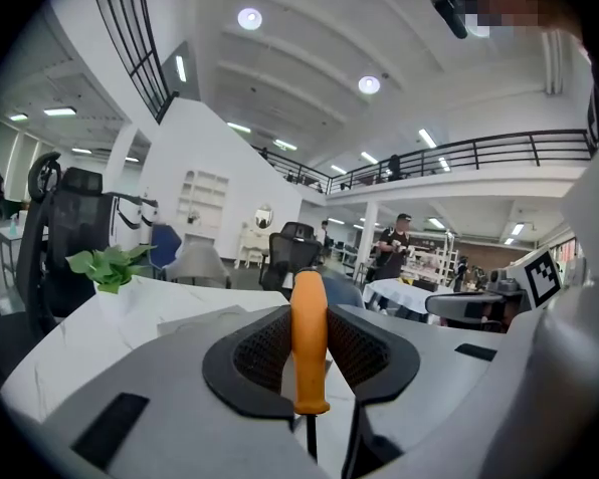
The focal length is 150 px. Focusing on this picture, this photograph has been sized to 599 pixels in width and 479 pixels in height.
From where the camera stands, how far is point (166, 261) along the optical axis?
1.379 metres

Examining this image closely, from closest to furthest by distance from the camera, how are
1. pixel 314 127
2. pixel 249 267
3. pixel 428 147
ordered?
pixel 249 267
pixel 428 147
pixel 314 127

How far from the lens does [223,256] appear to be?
322.8cm

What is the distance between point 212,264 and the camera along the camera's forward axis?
1120mm

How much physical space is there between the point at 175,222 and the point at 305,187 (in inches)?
166.30

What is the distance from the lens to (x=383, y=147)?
527.1cm

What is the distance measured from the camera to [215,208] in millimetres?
3037

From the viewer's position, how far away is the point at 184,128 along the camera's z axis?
2.450 m

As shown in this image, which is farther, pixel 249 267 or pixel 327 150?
pixel 327 150

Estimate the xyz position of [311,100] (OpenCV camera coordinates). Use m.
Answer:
(0.388, -5.116, 4.376)

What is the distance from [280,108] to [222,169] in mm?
4326

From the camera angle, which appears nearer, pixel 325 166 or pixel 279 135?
pixel 279 135

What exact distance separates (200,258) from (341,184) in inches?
220.05

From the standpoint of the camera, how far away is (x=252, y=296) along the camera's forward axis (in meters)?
0.631

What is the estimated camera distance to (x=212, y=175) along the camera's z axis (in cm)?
289.1

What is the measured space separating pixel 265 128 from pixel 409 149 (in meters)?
6.523

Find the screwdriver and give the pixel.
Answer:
(308,337)

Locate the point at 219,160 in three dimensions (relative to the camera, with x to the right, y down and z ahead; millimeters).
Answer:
(-1785, -1744, 2919)
